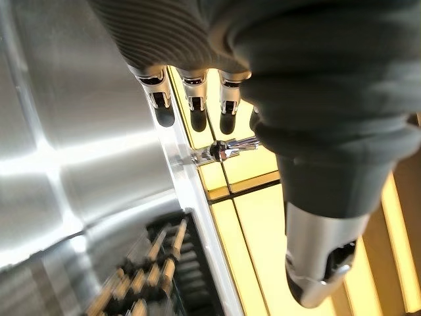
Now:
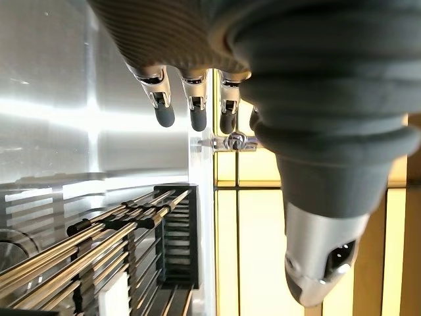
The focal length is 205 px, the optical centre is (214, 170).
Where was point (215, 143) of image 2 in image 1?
[195, 158]
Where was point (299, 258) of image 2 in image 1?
on the gripper
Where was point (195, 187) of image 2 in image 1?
[190, 214]
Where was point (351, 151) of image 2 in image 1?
on the gripper
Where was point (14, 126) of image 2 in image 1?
out of view
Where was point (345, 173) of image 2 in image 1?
on the gripper
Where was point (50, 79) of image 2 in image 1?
out of view
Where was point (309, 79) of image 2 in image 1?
on the gripper
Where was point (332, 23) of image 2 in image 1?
on the gripper
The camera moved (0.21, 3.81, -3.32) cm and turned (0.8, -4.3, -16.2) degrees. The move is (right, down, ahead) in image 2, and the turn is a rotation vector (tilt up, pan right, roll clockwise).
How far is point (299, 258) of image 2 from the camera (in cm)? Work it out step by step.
In image 1: it moves with the camera, so can't triangulate
Depth ≈ 7.5 cm
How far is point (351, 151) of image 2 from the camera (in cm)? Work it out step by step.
In image 1: it moves with the camera, so can't triangulate
Depth ≈ 5.1 cm
